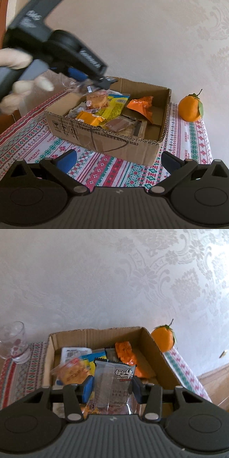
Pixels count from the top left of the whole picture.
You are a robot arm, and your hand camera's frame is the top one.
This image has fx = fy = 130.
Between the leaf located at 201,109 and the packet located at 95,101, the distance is 12in.
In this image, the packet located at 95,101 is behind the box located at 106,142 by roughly 5in.
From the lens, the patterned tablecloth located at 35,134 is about 12in away.
